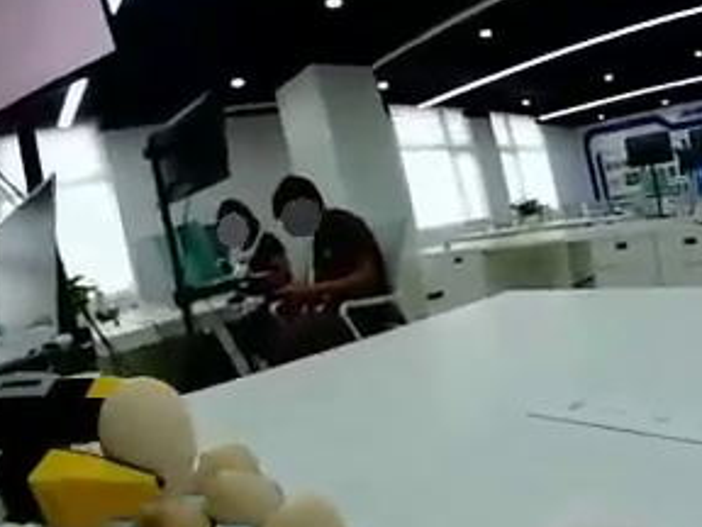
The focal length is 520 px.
Operator: What's the distance from my viewpoint to the spot at pixel (76, 242)?
Robot: Approximately 408 centimeters.
Operator: Does the spot at pixel (313, 286) fall at a range of less than 450 centimeters from the camera?
Robot: Yep.
Operator: Could you estimate how far the spot at pixel (62, 486) is from the camera?
Robot: Approximately 15 centimeters.
Operator: Distance from the spot at pixel (135, 298) to the spot at pixel (474, 3)?
Robot: Approximately 384 centimeters.
Operator: Measure the spot at pixel (76, 242) to the spot at pixel (313, 286), straight line.
Robot: Approximately 290 centimeters.
Operator: How much further away from here is the spot at pixel (474, 3) than the spot at pixel (1, 47)?
Robot: Approximately 322 centimeters.
Operator: The spot at pixel (62, 486) from the spot at pixel (201, 486), distance?
Robot: Approximately 13 centimeters.
Operator: How far is the spot at pixel (201, 486) from where the picture was taken?
Robot: Approximately 27 centimeters.
